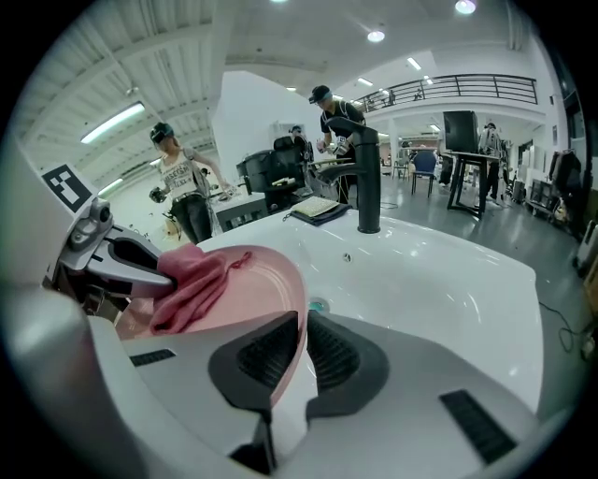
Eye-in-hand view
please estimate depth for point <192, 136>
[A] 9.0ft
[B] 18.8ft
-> A
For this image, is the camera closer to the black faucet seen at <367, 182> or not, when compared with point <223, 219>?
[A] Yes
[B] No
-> A
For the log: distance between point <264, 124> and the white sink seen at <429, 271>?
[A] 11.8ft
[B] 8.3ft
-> A
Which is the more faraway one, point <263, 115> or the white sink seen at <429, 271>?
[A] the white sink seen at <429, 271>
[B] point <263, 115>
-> B
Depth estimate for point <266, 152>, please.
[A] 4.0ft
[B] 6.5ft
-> B
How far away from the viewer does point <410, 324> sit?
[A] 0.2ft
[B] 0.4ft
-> B
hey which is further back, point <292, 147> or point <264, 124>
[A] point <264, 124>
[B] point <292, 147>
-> A
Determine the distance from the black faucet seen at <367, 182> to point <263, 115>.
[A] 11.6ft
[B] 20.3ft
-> A
